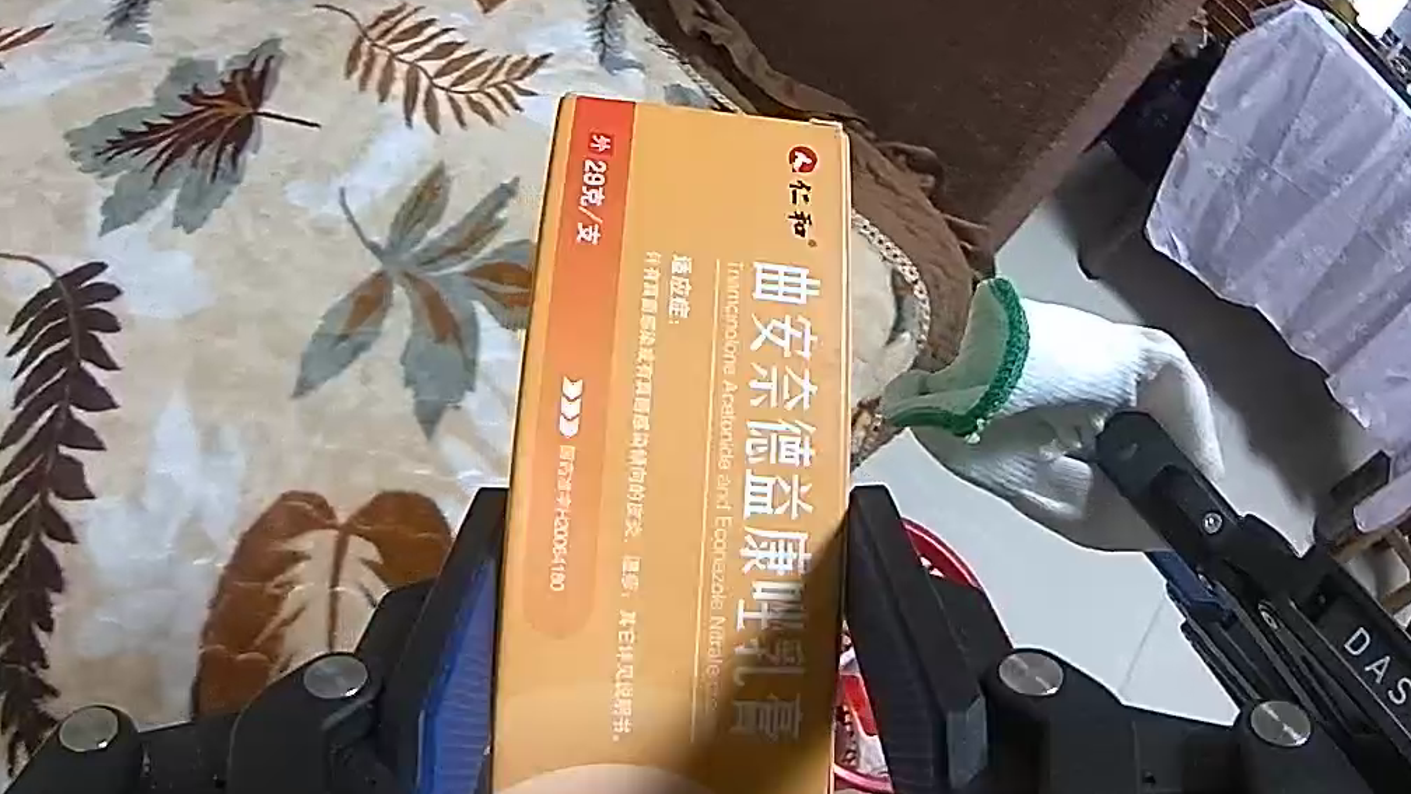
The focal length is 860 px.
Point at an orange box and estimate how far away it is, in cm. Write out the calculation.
Location: (685, 394)
Edges: (513, 461), (845, 480)
Size in the image = sqrt((845 - 513)**2 + (480 - 461)**2) = 333 px
Real size ~ 4.2 cm
Depth = focal length * real size / size in the image = 860 * 4.2 / 333 = 10.8 cm
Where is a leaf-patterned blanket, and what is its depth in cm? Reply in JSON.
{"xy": [55, 268], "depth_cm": 33.2}
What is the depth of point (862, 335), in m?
0.57
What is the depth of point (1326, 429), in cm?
184.8
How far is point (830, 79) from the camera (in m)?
0.74
